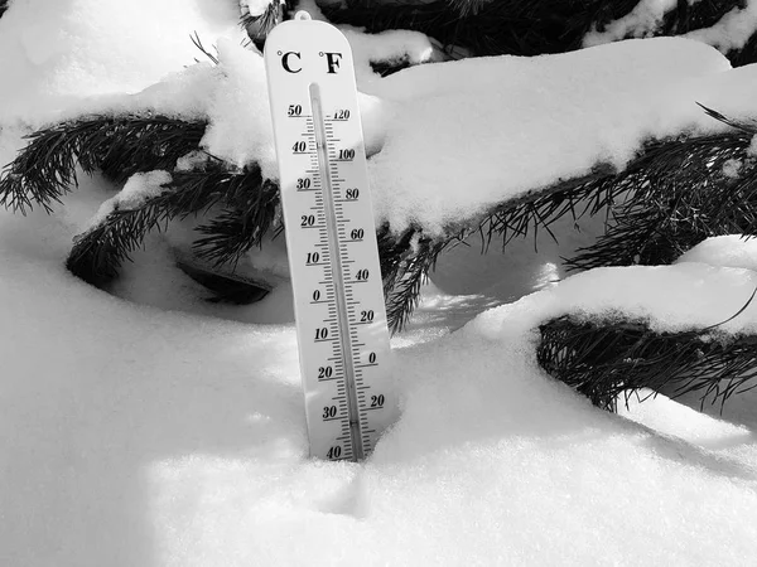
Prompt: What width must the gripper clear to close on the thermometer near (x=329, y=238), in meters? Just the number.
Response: 0.037

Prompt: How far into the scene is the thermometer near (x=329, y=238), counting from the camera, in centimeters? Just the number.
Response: 46.0

